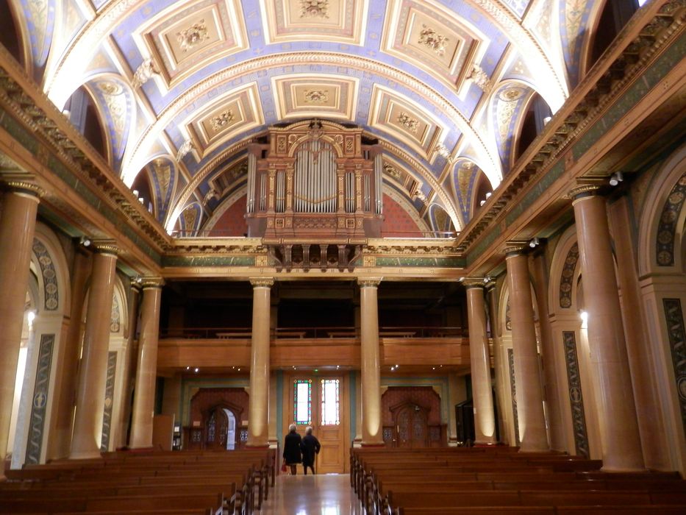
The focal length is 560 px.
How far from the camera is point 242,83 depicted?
15.0 meters

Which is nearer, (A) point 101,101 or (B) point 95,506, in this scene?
(B) point 95,506

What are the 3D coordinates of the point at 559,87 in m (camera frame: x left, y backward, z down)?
(-3.98, -10.20, -3.11)

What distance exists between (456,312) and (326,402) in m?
5.99

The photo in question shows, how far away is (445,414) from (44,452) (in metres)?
12.9

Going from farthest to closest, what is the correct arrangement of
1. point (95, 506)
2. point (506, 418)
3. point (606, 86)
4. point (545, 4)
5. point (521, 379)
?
1. point (506, 418)
2. point (521, 379)
3. point (545, 4)
4. point (606, 86)
5. point (95, 506)

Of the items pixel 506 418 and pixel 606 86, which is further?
pixel 506 418

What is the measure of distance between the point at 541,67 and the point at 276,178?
8.47 meters

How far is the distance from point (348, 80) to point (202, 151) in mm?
4908

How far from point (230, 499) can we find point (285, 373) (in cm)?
1310

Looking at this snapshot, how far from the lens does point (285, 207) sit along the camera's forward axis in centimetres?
1630

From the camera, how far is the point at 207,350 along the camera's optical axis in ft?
55.0

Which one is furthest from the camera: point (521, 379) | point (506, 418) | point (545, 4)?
point (506, 418)

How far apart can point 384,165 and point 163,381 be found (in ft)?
35.1

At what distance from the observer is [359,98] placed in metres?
16.3

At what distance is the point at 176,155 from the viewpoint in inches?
621

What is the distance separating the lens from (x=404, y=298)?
20.9m

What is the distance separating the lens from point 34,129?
905cm

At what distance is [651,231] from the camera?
29.6ft

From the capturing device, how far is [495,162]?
13.7 m

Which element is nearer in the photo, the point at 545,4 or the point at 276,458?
the point at 545,4

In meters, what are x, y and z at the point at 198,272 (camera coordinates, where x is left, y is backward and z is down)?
(4.25, -16.28, 0.44)

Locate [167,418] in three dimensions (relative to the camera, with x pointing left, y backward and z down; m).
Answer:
(5.44, -17.17, 4.97)
